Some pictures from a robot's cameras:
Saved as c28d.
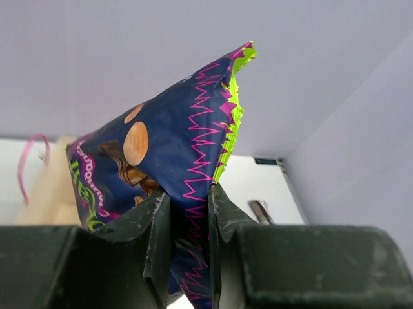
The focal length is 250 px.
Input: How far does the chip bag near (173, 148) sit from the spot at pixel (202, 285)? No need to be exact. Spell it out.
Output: Seven centimetres
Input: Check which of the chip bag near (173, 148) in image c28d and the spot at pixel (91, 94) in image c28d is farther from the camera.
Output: The spot at pixel (91, 94) in image c28d
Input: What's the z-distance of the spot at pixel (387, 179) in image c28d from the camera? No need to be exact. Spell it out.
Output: Seventy-one centimetres
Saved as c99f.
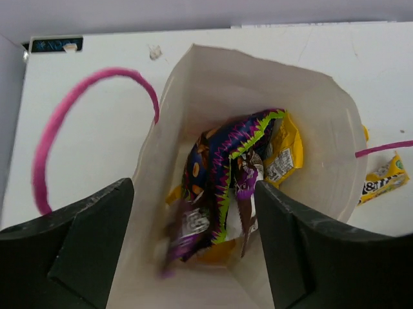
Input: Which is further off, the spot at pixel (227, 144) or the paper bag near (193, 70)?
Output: The spot at pixel (227, 144)
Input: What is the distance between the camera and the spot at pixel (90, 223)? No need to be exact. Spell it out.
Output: Nine centimetres
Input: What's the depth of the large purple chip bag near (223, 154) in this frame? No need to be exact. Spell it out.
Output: Twenty-seven centimetres
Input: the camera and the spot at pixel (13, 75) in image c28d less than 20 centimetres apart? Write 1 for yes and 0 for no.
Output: 0
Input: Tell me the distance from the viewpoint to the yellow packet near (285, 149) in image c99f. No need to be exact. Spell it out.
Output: Twenty-six centimetres
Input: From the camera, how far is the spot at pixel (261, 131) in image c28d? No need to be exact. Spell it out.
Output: Ninety centimetres
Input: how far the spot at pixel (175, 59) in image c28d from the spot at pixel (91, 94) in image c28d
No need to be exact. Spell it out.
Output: Twenty-four centimetres
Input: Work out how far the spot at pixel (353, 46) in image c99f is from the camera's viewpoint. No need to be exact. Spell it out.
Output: Forty-seven centimetres
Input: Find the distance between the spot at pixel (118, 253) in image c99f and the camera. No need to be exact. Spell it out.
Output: Thirteen centimetres
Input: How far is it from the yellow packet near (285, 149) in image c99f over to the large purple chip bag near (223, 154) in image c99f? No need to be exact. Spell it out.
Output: Six centimetres
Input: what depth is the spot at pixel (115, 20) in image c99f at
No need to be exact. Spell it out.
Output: Forty-nine centimetres
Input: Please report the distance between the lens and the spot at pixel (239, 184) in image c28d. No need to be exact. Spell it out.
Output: Ninety centimetres
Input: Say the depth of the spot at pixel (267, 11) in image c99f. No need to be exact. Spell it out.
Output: Forty-seven centimetres
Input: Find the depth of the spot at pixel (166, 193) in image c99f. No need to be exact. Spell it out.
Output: Forty-one centimetres
